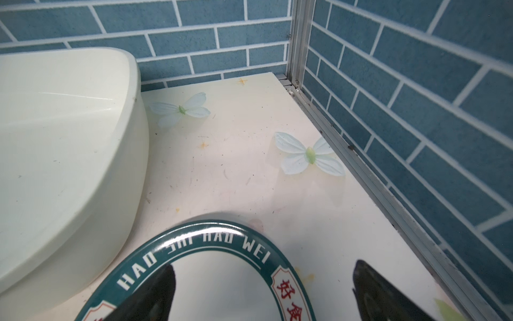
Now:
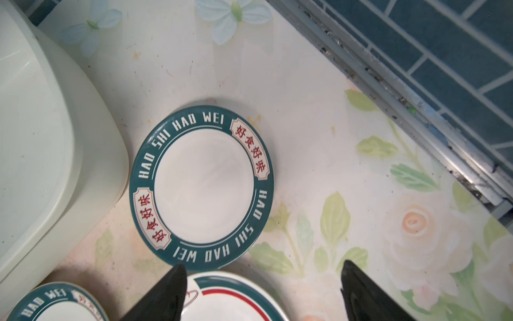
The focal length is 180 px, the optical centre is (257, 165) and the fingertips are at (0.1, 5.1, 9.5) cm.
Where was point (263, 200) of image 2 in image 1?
out of view
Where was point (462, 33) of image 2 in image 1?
out of view
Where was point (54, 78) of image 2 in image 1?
[122, 131]
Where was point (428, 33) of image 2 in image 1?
out of view
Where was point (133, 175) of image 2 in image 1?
[113, 276]
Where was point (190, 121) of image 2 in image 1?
[225, 239]
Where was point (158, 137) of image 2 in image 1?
[177, 237]
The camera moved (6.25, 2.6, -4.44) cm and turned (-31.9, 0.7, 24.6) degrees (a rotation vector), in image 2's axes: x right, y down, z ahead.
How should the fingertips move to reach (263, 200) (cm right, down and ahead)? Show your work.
Match in image 1: out of view, so can't triangulate
Estimated depth ≈ 21.1 cm
Right of the camera ≈ 0.7 cm
Down from the camera ≈ 3.8 cm
From the fingertips = (right, down, depth) − fingertips = (0.7, 3.8, 21.1) − (0.1, 5.1, 9.5) = (0.6, -1.3, 11.6) cm
Is that point where the fingertips would close? no
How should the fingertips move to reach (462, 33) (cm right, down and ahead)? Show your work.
Match in image 1: out of view, so can't triangulate
Estimated depth ≈ 16.6 cm
Right of the camera ≈ 18.9 cm
Down from the camera ≈ -11.3 cm
From the fingertips = (right, down, depth) − fingertips = (18.9, -11.3, 16.6) − (0.1, 5.1, 9.5) = (18.8, -16.4, 7.1) cm
Is that point where the fingertips would close? no
